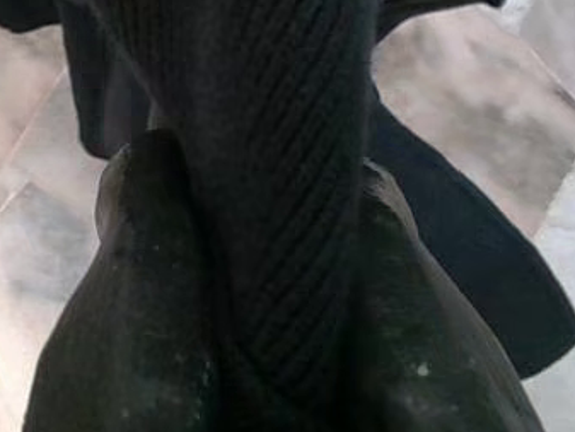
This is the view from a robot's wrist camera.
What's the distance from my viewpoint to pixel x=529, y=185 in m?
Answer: 0.867
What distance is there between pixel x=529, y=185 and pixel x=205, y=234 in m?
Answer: 0.854
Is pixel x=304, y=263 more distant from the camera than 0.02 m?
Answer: yes
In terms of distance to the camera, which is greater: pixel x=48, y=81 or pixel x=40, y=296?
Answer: pixel x=48, y=81
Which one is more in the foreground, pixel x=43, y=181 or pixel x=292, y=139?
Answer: pixel x=292, y=139
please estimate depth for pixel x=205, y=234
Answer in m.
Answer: 0.065
